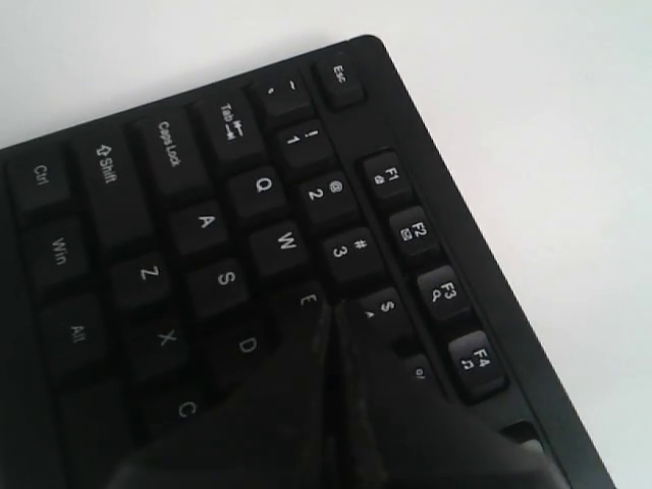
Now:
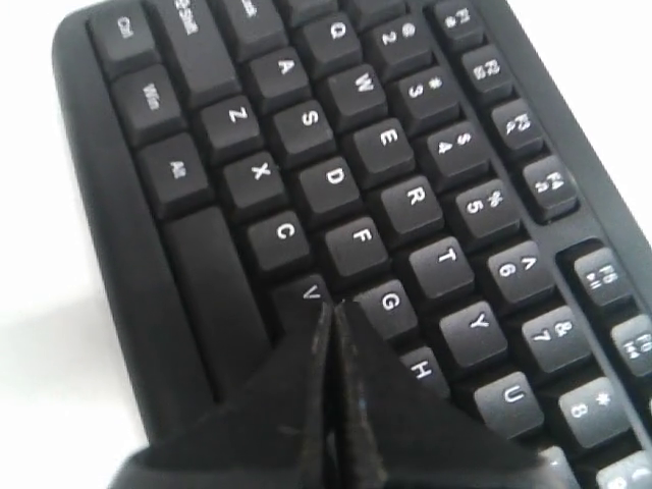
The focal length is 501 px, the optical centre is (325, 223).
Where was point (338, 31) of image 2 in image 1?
[264, 185]
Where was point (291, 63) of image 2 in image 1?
[212, 218]
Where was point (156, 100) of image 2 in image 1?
[64, 255]
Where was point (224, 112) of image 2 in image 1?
[135, 270]
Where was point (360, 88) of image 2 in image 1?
[282, 246]
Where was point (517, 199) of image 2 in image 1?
[442, 376]
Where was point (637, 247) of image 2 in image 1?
[569, 435]
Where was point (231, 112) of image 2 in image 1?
[143, 271]
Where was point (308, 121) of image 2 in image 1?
[224, 282]
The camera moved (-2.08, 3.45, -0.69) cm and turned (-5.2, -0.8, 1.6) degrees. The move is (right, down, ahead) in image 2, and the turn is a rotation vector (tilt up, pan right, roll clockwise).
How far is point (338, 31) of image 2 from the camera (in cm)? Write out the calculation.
Match in image 1: (264, 185)
Lens distortion: small
Corrected for the turn = (264, 185) rotated by (5.2, 0.8, -1.6) degrees = (269, 141)
Shift in y = 141 − 31 = 110 px
Pixels from centre = 141 − 223 = -82 px
Depth = (focal length × move down − pixels from centre × move ahead) / shift = (501 × 3.45 − (-82) × (-0.69)) / 110 = (1728.45 − 56.58) / 110 = 1671.87 / 110 = 15.2 cm
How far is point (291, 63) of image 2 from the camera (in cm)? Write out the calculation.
Match in image 1: (212, 218)
Lens distortion: small
Corrected for the turn = (212, 218) rotated by (5.2, 0.8, -1.6) degrees = (218, 176)
Shift in y = 176 − 63 = 113 px
Pixels from centre = 176 − 223 = -47 px
Depth = (focal length × move down − pixels from centre × move ahead) / shift = (501 × 3.45 − (-47) × (-0.69)) / 113 = (1728.45 − 32.43) / 113 = 1696.02 / 113 = 15.0 cm
